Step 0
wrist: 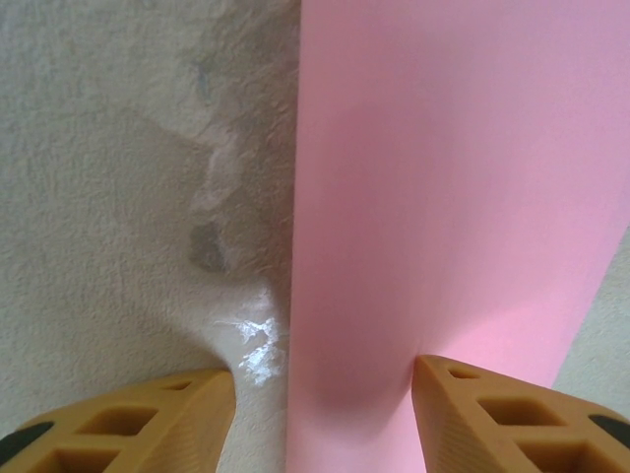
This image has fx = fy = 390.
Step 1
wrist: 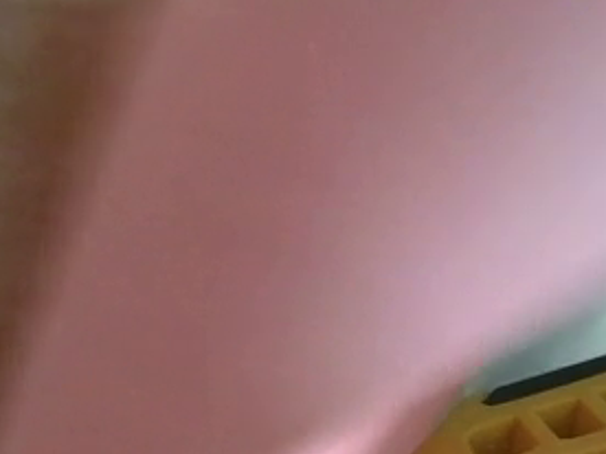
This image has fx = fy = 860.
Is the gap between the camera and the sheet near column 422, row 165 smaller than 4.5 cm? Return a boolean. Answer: False
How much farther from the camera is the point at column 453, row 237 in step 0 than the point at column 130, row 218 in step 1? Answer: 2.0 cm.
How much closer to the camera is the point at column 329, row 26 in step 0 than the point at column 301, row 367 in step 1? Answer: 2.5 cm.
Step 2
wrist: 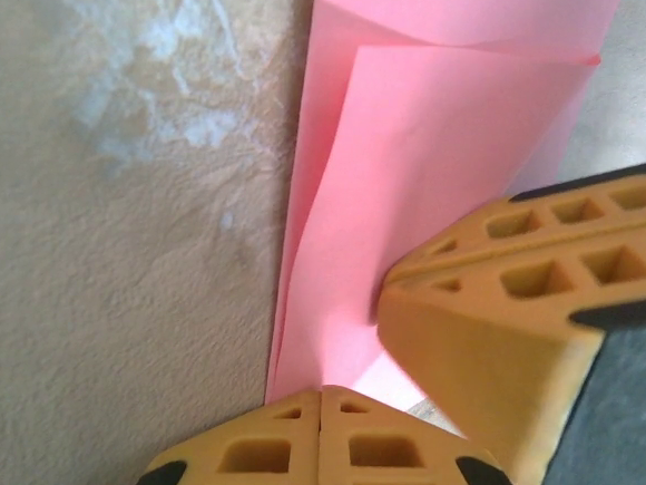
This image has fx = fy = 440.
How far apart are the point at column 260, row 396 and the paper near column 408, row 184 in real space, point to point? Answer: Around 4.9 cm.
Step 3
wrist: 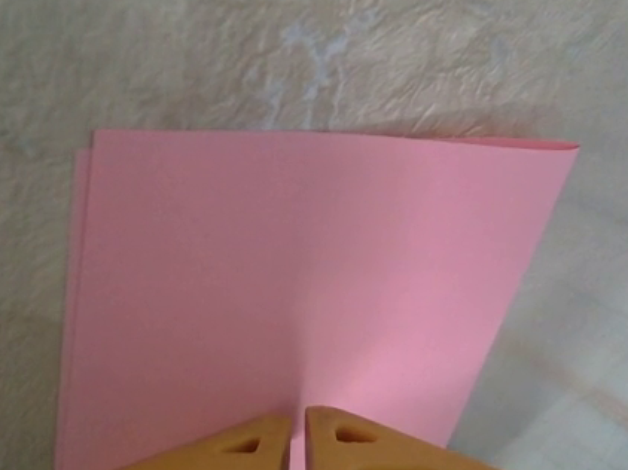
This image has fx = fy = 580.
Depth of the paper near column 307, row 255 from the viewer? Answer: Around 7.8 cm.
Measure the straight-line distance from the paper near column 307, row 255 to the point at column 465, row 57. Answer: Around 3.7 cm.
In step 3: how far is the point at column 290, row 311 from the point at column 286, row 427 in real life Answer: Around 1.7 cm.
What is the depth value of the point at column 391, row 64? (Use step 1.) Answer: Around 7.8 cm.
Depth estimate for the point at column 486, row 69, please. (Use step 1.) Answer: Around 8.6 cm.
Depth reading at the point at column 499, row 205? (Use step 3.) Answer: Around 11.0 cm.
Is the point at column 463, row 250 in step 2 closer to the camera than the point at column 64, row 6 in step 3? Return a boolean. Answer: False
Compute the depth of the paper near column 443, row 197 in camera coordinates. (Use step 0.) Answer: Around 7.9 cm.
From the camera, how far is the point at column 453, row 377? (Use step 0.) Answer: Around 7.8 cm.
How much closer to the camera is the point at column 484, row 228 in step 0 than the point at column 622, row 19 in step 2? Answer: 2.8 cm.
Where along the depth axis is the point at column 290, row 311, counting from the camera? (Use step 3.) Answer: Around 8.1 cm.
